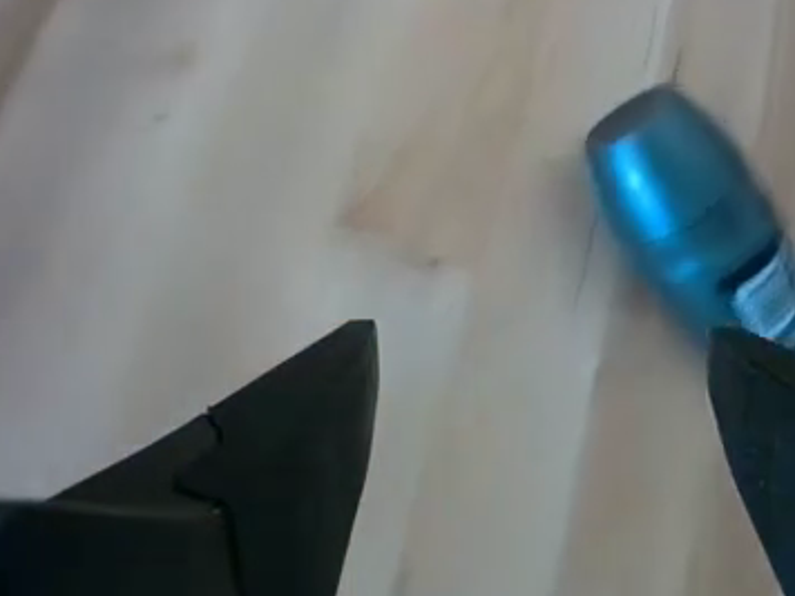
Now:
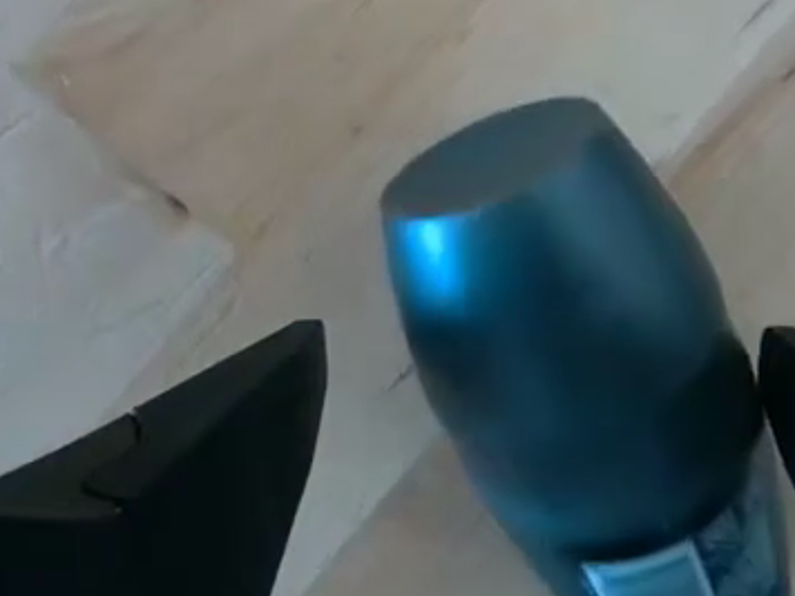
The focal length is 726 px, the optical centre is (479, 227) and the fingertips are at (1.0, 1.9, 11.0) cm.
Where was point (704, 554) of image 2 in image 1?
[784, 266]
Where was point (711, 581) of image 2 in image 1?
[784, 285]
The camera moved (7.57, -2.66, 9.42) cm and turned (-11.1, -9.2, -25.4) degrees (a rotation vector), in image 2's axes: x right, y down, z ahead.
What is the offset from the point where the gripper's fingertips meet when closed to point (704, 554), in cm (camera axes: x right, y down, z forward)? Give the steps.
In image 1: (784, 266)
Lens distortion: small
Without the rotation = (784, 266) rotated by (11.1, 9.2, 25.4) degrees = (905, 290)
Shift in y = 290 - 554 = -264 px
Pixels from centre = 290 - 227 = 63 px
Depth = (focal length * move down - pixels from centre * move ahead) / shift = (726 * (-2.66) - 63 * 9.42) / (-264) = (-1931.16 - 593.46) / (-264) = -2524.62 / (-264) = 9.6 cm
Right of the camera = (x - centre x) * depth / focal length = (704 - 479) * 9.6 / 726 = 3.0 cm
Down from the camera = (y - centre y) * depth / focal length = (554 - 227) * 9.6 / 726 = 4.3 cm
From the fingertips = (right, down, depth) - fingertips = (3.0, 4.3, 9.6) - (1.0, 1.9, 11.0) = (2.0, 2.4, -1.4) cm
Would closing now pinch that exact spot? no
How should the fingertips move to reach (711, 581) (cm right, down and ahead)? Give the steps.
In image 1: (784, 285)
Lens distortion: small
Without the rotation = (784, 285) rotated by (11.1, 9.2, 25.4) degrees = (894, 308)
Shift in y = 308 - 581 = -273 px
Pixels from centre = 308 - 227 = 81 px
Depth = (focal length * move down - pixels from centre * move ahead) / shift = (726 * (-2.66) - 81 * 9.42) / (-273) = (-1931.16 - 763.02) / (-273) = -2694.18 / (-273) = 9.9 cm
Right of the camera = (x - centre x) * depth / focal length = (711 - 479) * 9.9 / 726 = 3.2 cm
Down from the camera = (y - centre y) * depth / focal length = (581 - 227) * 9.9 / 726 = 4.8 cm
From the fingertips = (right, down, depth) - fingertips = (3.2, 4.8, 9.9) - (1.0, 1.9, 11.0) = (2.2, 2.9, -1.1) cm
Would closing now pinch that exact spot? no
